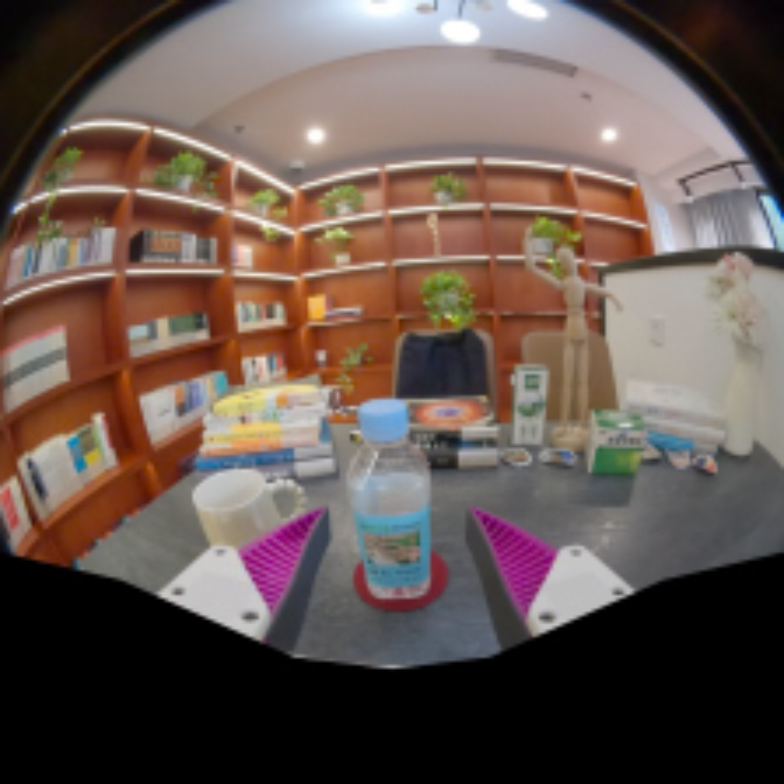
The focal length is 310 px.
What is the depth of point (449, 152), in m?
1.866
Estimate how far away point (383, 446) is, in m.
0.192
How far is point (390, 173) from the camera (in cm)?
205.3
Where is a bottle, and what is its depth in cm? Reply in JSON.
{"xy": [393, 498], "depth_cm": 18.2}
